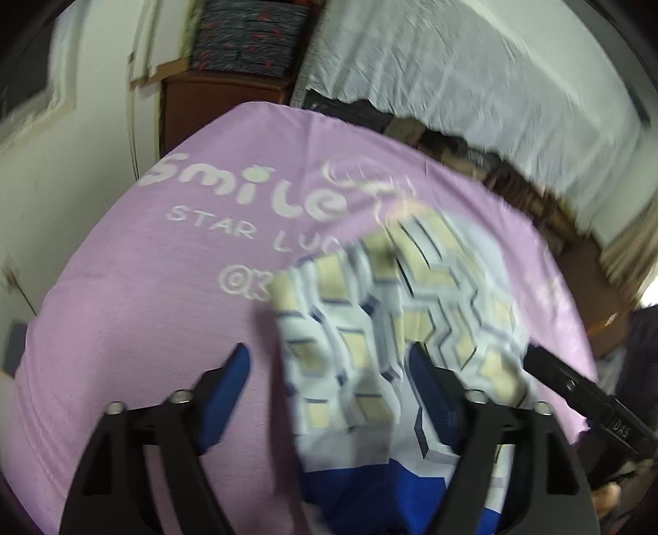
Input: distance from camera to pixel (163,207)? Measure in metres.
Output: roughly 0.194 meters
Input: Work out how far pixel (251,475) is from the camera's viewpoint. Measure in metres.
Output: roughly 0.108 meters
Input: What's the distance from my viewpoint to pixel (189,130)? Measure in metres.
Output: roughly 0.910 meters
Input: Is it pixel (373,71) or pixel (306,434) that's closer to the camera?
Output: pixel (306,434)
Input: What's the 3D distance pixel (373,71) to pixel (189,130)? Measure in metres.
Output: roughly 0.858 meters
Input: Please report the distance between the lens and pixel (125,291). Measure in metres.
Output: roughly 0.139 meters
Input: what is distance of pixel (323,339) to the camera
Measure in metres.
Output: roughly 0.146 meters
